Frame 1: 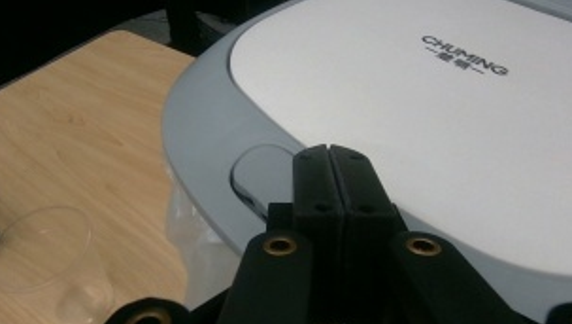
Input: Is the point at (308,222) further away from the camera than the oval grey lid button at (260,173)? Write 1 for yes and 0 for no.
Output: 0
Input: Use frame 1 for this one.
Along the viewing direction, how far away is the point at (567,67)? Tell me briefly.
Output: About 16.3 cm from the camera.
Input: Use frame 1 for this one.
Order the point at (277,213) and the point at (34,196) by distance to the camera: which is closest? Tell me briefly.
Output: Closer: the point at (277,213)
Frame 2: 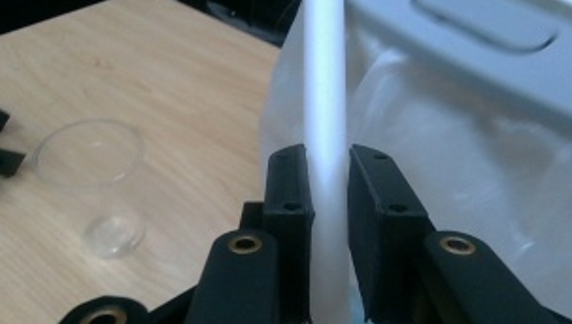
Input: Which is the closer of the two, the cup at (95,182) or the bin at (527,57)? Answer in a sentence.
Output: The bin is closest.
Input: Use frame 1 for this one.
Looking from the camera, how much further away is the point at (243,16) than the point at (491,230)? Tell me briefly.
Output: Roughly 156.4 cm farther from the camera.
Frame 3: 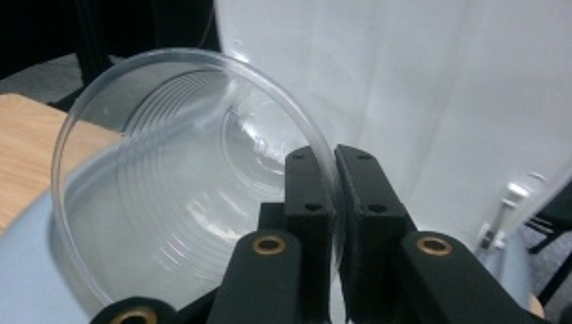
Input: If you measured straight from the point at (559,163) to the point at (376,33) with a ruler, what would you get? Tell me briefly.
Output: approx 8.1 cm
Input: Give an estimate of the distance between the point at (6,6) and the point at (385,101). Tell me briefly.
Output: Just about 152.1 cm.
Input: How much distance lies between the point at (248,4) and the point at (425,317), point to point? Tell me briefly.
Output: Around 16.8 cm.
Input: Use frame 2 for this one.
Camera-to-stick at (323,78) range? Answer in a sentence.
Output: I'd estimate 10.5 cm.
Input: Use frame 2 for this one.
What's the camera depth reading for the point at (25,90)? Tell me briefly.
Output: 46.5 cm, roughly.
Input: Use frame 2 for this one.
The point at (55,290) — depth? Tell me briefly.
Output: Depth: 30.2 cm.
